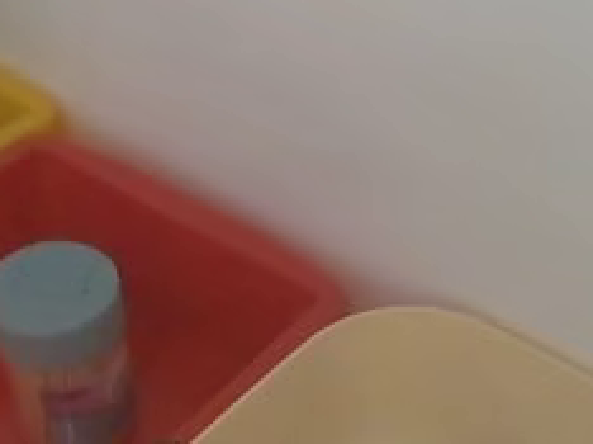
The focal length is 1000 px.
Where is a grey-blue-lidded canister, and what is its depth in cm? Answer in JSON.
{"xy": [54, 300], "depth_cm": 35.8}
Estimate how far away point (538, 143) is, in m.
0.327
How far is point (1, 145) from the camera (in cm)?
44.7
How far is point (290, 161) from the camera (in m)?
0.408
